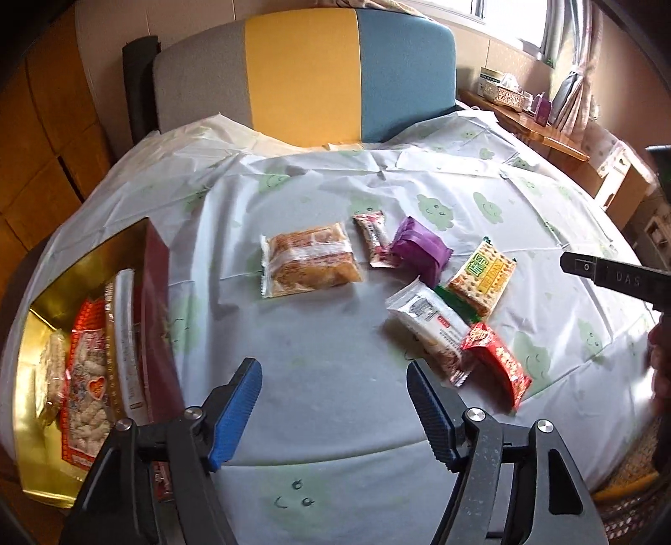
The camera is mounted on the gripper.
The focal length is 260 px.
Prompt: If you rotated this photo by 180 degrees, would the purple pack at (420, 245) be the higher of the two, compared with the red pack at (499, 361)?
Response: no

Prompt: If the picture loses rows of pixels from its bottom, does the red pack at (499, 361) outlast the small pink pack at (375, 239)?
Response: no

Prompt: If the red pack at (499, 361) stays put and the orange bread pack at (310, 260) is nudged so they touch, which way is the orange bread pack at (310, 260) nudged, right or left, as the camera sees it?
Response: right

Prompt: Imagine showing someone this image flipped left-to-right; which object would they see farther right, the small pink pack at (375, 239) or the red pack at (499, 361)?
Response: the small pink pack

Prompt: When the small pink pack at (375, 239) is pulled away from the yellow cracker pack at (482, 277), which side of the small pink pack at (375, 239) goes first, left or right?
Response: left

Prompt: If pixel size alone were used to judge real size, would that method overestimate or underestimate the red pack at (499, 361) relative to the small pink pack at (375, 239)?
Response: overestimate

